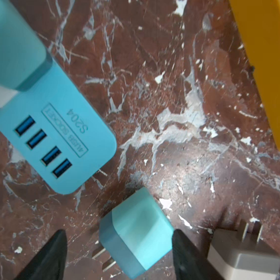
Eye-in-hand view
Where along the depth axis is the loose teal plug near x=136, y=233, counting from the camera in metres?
approximately 0.116 meters
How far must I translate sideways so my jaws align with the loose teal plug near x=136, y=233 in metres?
0.012 meters to the right
